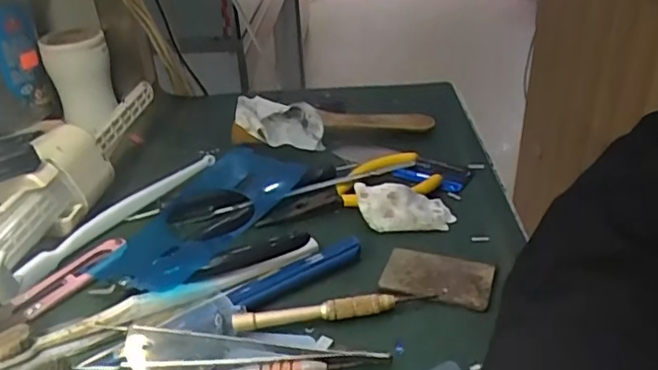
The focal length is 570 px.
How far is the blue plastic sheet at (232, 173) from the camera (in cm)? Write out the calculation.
Opposite edges: (89, 271), (306, 167)
Actual size across the line of sight ≈ 15.8 cm
Apparent size = √((306 - 89)² + (271 - 167)²) = 241 px
Distance = focal length · actual size / apparent size = 570 · 15.8 / 241 = 37.4 cm
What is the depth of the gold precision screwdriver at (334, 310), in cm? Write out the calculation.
Opposite edges: (232, 325), (437, 295)
Actual size across the line of sight ≈ 10.9 cm
Apparent size = √((437 - 232)² + (325 - 295)²) = 207 px
Distance = focal length · actual size / apparent size = 570 · 10.9 / 207 = 30.0 cm
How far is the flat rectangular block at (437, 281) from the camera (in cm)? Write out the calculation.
Opposite edges: (385, 265), (491, 290)
Actual size across the line of sight ≈ 6.2 cm
Apparent size = √((491 - 385)² + (290 - 265)²) = 109 px
Distance = focal length · actual size / apparent size = 570 · 6.2 / 109 = 32.4 cm
